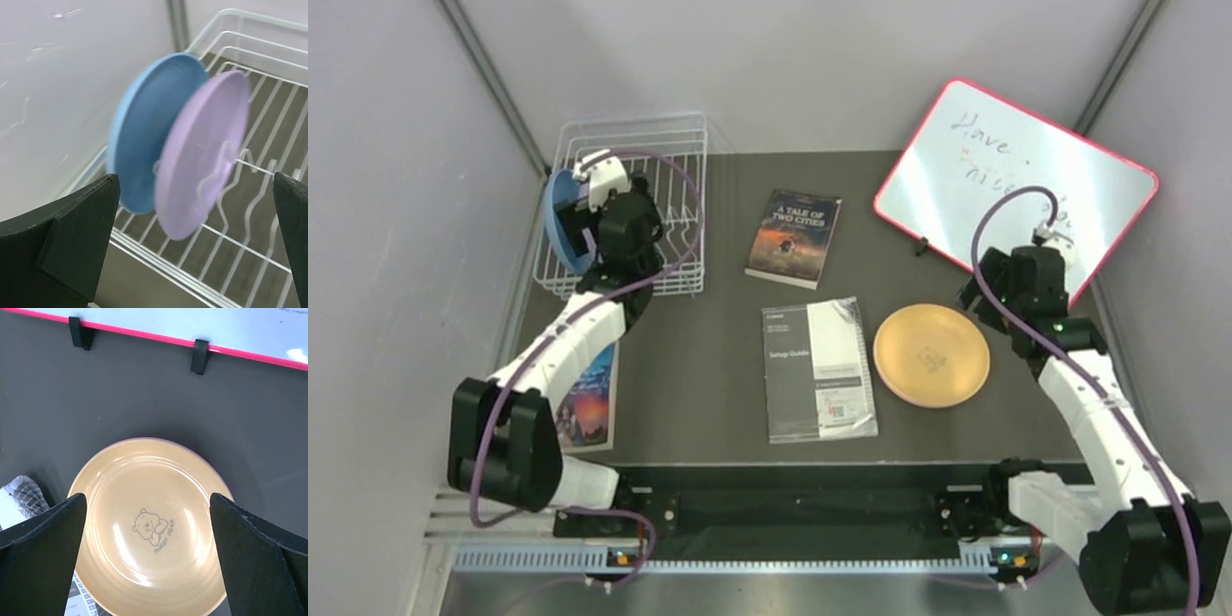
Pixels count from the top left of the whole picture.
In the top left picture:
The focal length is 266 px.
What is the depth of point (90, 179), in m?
0.477
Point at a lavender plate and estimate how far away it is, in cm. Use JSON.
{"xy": [200, 152], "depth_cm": 30.4}
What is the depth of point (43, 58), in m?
0.340
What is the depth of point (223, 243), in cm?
35.2
